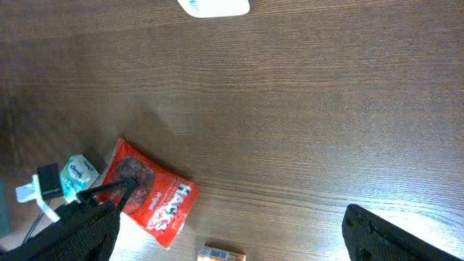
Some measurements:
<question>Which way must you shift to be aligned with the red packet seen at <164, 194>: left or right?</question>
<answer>left</answer>
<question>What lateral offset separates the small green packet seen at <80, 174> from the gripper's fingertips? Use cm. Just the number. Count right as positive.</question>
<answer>-26.4</answer>
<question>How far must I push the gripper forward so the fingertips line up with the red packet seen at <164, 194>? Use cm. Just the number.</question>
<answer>21.9</answer>
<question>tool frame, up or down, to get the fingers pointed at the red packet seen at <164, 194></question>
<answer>down</answer>
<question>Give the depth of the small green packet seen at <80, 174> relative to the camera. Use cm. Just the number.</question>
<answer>40.8</answer>
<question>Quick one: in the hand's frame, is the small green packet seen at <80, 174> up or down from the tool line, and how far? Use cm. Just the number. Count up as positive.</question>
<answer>-16.9</answer>
